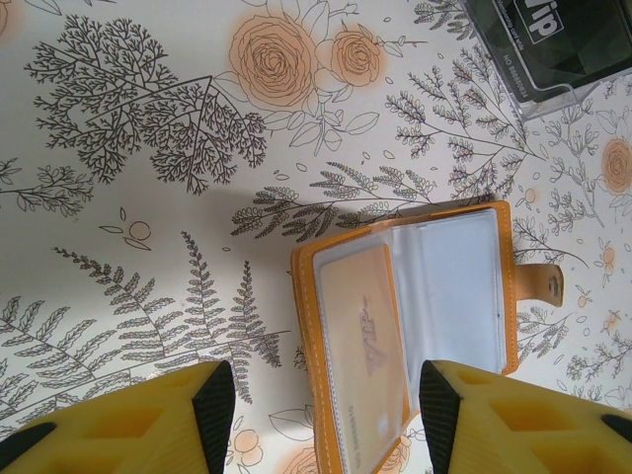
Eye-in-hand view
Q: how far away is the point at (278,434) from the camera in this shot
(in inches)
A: Roughly 6.8 inches
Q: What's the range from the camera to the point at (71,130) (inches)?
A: Roughly 5.3 inches
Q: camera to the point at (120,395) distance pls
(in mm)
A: Roughly 72 millimeters
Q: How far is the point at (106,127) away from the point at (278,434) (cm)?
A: Roughly 14.6 centimeters
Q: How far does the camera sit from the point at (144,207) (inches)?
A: Roughly 5.8 inches
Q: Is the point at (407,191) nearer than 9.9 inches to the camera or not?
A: Yes
